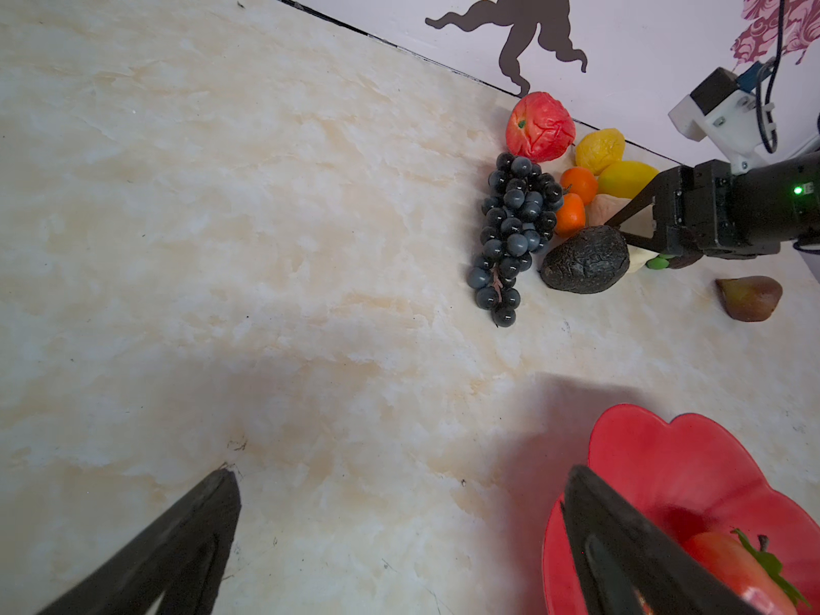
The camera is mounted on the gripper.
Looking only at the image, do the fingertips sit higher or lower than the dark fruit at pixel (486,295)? lower
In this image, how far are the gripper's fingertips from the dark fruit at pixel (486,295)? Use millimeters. 212 millimeters
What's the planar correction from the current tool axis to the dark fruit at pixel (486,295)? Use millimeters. right by 75 millimeters and down by 42 millimeters
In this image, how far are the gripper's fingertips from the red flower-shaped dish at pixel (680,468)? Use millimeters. 274 millimeters
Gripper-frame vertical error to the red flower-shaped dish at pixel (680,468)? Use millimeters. down by 135 millimeters
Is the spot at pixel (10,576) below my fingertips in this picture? yes
